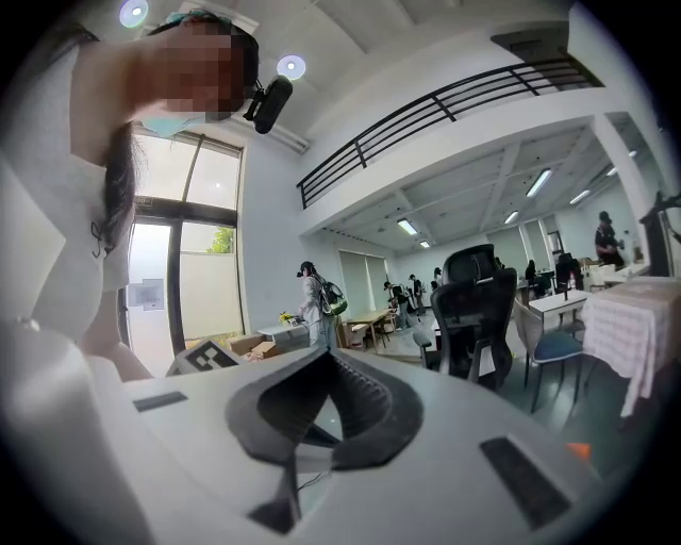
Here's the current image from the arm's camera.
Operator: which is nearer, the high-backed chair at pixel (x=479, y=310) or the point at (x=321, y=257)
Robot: high-backed chair at pixel (x=479, y=310)
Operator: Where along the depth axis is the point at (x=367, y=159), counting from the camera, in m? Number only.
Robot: 2.257
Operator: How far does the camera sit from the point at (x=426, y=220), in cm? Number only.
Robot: 364.9
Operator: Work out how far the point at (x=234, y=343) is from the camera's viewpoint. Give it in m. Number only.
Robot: 1.648
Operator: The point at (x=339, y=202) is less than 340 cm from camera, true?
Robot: Yes.
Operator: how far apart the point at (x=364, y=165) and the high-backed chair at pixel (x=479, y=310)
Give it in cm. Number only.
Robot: 254.8
